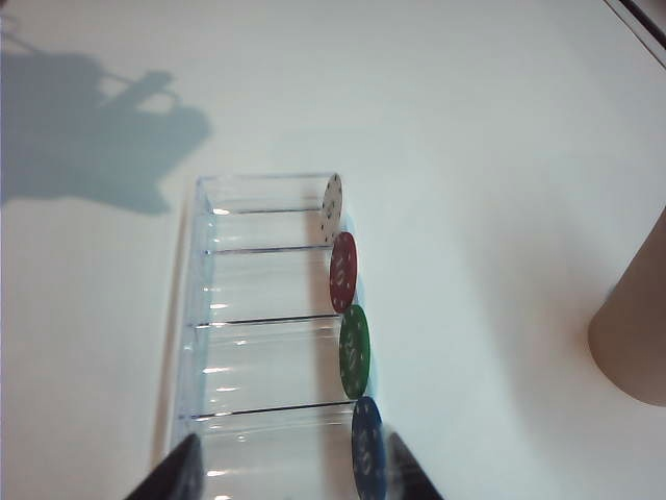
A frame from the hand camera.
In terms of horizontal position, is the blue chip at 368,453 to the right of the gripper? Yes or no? yes
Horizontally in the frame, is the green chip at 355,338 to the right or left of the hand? right
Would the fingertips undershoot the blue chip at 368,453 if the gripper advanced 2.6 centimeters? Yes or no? yes
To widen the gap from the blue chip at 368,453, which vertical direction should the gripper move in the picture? up
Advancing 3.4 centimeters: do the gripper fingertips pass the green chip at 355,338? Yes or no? no
